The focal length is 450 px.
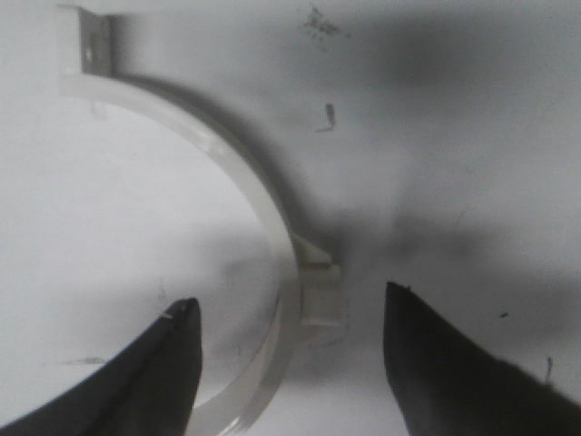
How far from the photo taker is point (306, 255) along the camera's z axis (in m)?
0.13

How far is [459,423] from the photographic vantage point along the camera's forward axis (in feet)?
0.24

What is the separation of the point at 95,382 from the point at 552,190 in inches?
5.39

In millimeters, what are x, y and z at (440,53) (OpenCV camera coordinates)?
(45, -45, 131)

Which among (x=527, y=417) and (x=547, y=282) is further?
(x=547, y=282)

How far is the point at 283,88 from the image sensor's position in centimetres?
13.2

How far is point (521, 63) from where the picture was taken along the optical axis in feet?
0.44

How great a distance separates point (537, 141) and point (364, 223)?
5.8 cm

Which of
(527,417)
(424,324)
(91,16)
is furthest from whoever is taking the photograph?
(91,16)

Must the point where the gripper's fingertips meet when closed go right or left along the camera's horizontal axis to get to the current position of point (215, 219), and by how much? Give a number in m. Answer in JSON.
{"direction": "left", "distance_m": 0.026}

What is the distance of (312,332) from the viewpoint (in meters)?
0.15

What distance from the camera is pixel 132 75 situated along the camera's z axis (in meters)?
0.13

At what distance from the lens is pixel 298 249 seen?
0.433 ft

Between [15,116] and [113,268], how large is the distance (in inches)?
2.08

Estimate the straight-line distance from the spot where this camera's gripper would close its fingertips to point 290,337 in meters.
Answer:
0.02

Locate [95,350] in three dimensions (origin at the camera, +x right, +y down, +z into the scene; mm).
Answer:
(-63, 47, 148)

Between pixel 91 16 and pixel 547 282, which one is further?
pixel 547 282

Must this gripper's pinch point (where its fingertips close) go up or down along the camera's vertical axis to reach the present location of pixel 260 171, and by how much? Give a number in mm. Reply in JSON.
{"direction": "up", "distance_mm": 42}

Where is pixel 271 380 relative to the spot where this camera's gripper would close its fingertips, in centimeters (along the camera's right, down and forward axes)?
(-0.8, 2.0, 1.9)

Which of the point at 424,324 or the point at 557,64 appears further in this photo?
the point at 557,64

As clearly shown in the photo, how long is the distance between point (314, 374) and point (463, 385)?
0.09m

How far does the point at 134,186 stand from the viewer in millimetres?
137

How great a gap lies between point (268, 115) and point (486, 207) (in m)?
0.07

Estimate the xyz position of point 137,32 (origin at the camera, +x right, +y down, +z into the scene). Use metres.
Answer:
(-0.042, -0.049, 0.127)

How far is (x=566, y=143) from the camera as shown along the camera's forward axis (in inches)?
5.45

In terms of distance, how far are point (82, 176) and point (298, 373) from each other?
0.309ft

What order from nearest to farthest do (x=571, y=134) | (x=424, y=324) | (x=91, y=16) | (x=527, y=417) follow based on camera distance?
(x=527, y=417), (x=424, y=324), (x=91, y=16), (x=571, y=134)
